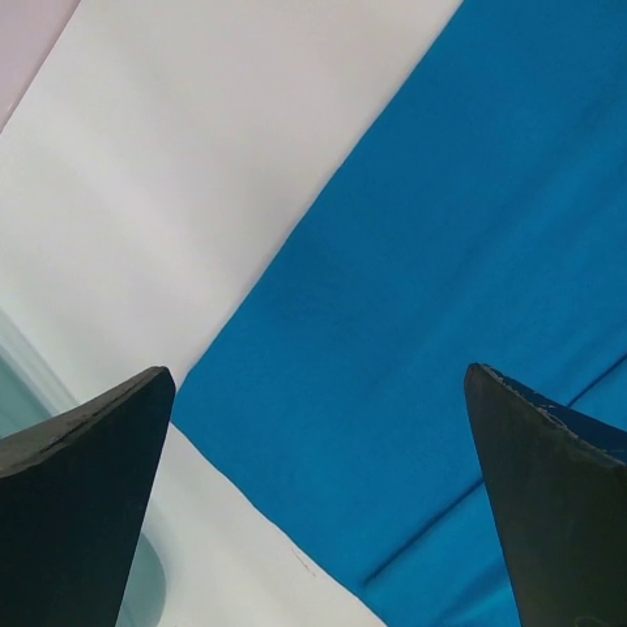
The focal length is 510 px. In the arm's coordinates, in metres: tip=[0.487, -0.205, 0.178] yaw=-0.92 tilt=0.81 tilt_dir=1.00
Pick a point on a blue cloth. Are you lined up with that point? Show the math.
Blue cloth: at (528, 221)
Going straight down, the gripper lands at: (411, 313)
Error right in the image ≈ 0.061 m
Error up in the image ≈ 0.052 m
Image right, in the arm's axes = (cos(yaw), sin(yaw)) = (cos(-0.92), sin(-0.92)) = (0.606, -0.796)
Image up, in the arm's axes = (-sin(yaw), cos(yaw)) = (0.796, 0.606)
Move = error right × image right + error up × image up = 0.061 × (0.606, -0.796) + 0.052 × (0.796, 0.606) = (0.078, -0.017) m
New position = tip + move = (0.487, -0.205) + (0.078, -0.017) = (0.565, -0.222) m
Length of the move = √(0.078² + (-0.017)²) = 0.080 m
Lined up (within 0.02 m)? 0.080 ≥ 0.02, so no
